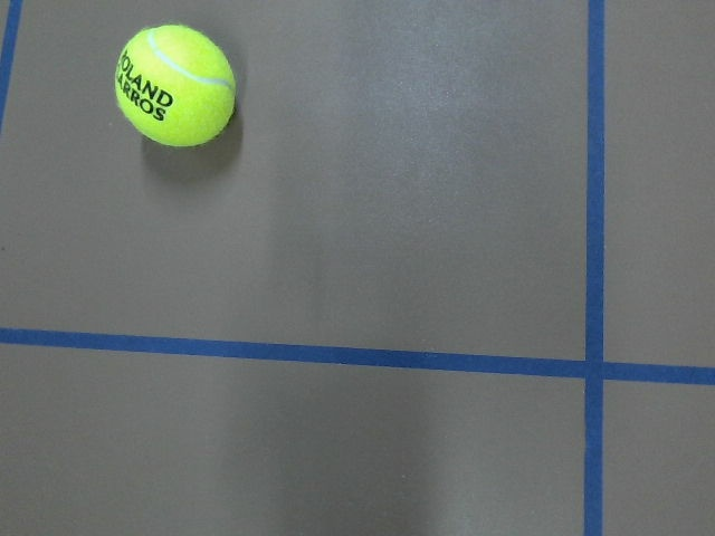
How far would I have to move to get from point (611, 258) to point (478, 448) in a straight line (cm)? No need to be exact. Digits only.
=> 14
Quick check: how far is point (622, 313) from the lettered ball located at (174, 86) (cm)? No need to be exact. Digits only.
=> 29
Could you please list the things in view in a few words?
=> Tennis ball, blue lines, grey surface
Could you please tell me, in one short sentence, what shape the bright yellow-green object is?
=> The bright yellow-green object is round, like a sphere.
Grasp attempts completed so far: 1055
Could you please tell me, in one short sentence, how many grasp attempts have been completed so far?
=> So far, 1055 grasp attempts have been completed.
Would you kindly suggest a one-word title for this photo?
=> Tennis
